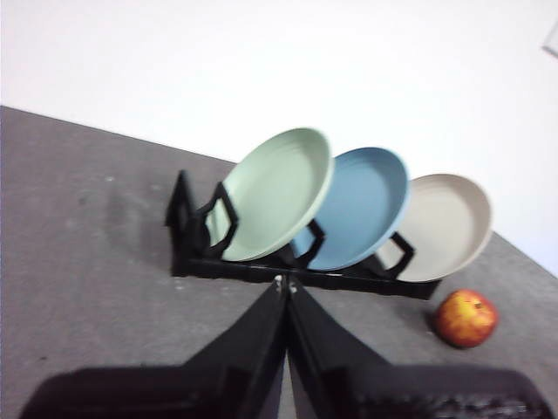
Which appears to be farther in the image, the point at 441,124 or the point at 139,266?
the point at 441,124

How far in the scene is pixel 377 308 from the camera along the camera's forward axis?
1.780 feet

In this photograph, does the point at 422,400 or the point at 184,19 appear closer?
the point at 422,400

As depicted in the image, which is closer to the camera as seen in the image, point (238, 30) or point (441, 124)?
point (238, 30)

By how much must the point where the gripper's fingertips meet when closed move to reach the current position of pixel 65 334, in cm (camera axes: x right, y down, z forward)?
(-17.8, 7.4, 19.0)

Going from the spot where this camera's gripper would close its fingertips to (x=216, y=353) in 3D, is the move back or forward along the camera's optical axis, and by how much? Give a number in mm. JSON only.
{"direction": "back", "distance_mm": 49}

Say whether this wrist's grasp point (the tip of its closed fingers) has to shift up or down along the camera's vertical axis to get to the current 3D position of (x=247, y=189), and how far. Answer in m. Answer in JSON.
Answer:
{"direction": "up", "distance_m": 0.056}

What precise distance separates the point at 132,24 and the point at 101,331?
54.2cm

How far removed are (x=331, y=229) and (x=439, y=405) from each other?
0.503 meters

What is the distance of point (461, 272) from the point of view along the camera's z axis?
76.6 cm

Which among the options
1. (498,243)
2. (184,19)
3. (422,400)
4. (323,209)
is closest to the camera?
(422,400)

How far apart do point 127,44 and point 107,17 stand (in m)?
0.049

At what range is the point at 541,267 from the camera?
1002 millimetres

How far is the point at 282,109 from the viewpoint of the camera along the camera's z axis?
2.724 ft

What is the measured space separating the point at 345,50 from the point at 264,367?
0.804 m

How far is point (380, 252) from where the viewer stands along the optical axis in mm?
622

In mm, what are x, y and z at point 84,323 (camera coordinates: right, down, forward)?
(-172, 97, 340)

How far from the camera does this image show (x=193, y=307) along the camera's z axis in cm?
40.7

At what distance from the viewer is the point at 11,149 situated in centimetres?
55.6

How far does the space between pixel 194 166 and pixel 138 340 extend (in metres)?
0.454

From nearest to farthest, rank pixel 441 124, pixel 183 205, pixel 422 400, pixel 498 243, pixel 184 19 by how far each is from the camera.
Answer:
pixel 422 400, pixel 183 205, pixel 184 19, pixel 441 124, pixel 498 243

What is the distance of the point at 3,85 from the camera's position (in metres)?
0.656

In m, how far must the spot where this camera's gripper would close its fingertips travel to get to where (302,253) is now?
0.426

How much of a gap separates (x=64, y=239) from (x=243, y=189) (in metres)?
0.232

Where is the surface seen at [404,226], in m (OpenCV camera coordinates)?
(0.194, 0.027, 0.648)

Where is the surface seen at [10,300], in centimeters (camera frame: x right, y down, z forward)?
(-22.9, 7.6, 33.1)

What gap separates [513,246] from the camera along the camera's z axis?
3.517ft
